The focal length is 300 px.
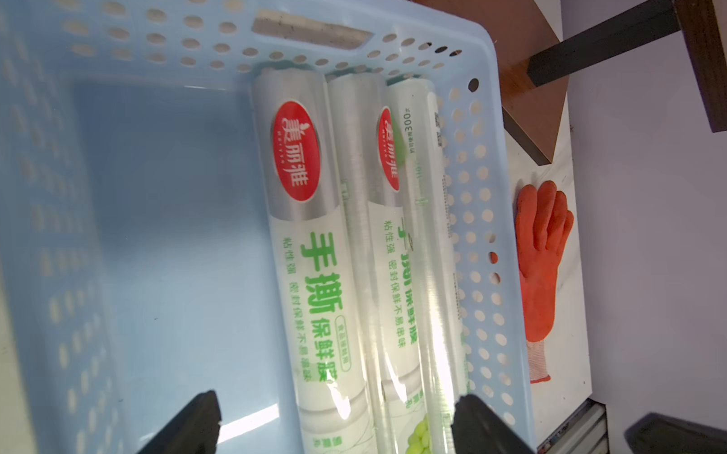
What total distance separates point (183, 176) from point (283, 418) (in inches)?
6.37

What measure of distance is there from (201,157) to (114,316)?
0.095 meters

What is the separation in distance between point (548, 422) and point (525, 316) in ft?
0.523

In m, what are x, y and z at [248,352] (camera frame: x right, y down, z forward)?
(-0.075, 0.077, 0.189)

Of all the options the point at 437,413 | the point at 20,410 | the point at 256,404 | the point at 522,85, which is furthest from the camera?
the point at 522,85

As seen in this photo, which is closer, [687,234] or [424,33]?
[424,33]

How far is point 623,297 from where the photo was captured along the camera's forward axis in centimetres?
46.5

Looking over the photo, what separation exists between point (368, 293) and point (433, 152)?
11.2cm

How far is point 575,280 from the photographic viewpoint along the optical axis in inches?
18.57

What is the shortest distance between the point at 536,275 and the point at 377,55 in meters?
0.321

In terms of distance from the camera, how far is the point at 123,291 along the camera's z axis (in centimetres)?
15.3

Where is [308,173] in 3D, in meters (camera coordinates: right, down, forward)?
(-0.032, -0.028, 0.173)

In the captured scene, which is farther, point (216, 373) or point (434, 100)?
point (434, 100)

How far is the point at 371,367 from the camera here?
0.655 ft

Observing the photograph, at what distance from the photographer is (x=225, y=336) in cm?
18.2

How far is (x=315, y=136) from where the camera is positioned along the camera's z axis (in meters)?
0.176

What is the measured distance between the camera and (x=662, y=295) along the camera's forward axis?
1.430 feet

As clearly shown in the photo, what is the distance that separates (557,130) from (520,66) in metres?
0.102

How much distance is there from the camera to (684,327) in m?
0.424

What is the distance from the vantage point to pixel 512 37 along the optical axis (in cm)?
36.5

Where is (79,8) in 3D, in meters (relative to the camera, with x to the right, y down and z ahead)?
(-0.107, -0.077, 0.110)

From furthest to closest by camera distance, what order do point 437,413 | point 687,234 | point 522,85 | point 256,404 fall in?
point 687,234
point 522,85
point 437,413
point 256,404
